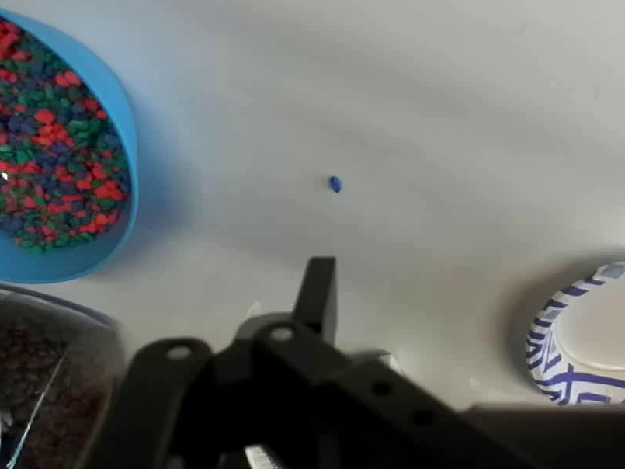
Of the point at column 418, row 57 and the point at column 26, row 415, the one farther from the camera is the point at column 26, row 415.
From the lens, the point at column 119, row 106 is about 13.3 inches away.
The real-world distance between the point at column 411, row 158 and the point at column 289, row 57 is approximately 3.8 inches.
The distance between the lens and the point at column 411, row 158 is 14.0 inches.
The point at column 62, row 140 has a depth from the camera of 13.7 inches.
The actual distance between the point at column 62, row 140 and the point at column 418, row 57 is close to 8.3 inches.
